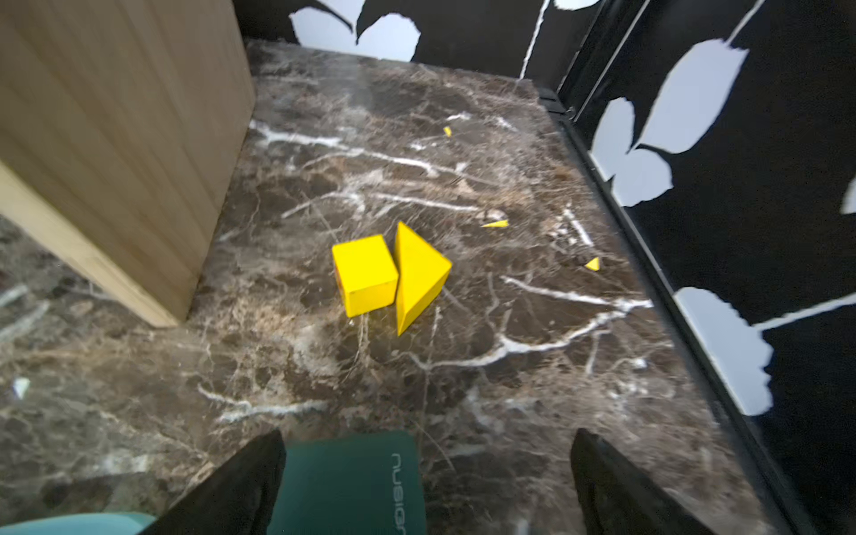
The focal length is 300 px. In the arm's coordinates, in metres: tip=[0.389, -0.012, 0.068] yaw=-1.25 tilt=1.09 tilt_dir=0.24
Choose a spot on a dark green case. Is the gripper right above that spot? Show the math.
Dark green case: at (352, 482)
Where the gripper would land: (412, 458)
Error right in the picture ≈ -0.022 m
Error up in the picture ≈ -0.007 m
Picture right, in the arm's axes = (cos(yaw), sin(yaw)) = (cos(-1.25), sin(-1.25)) = (0.315, -0.949)
Picture up, in the arm's axes = (-sin(yaw), cos(yaw)) = (0.949, 0.315)
Move = error right × picture right + error up × picture up = -0.022 × (0.315, -0.949) + (-0.007) × (0.949, 0.315) = (-0.014, 0.019) m
Goal = tip + move = (0.389, -0.012) + (-0.014, 0.019) = (0.375, 0.007) m
Distance to move = √((-0.014)² + 0.019²) = 0.024 m
Lined up (within 0.02 m)? 0.024 ≥ 0.02, so no
